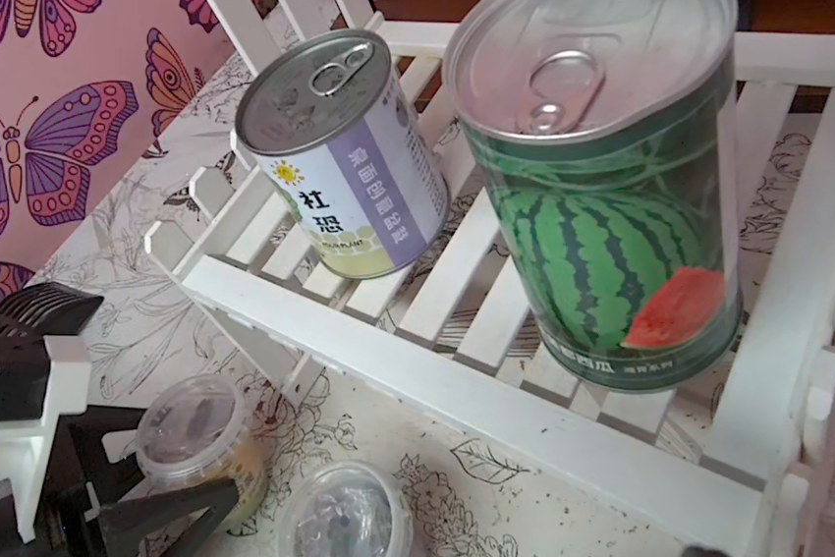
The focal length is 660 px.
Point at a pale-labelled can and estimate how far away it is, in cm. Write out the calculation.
Position in the image: (325, 114)
Edge pixels: (294, 48), (389, 273)
Size in pixels = √((389 - 294)² + (273 - 48)²) = 244 px
Real size ≈ 10.8 cm
Depth = focal length · real size / size in pixels = 660 · 10.8 / 244 = 29.2 cm
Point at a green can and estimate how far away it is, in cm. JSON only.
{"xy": [593, 52], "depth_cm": 17.5}
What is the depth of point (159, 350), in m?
0.551
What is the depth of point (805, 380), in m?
0.203
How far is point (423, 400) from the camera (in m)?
0.255
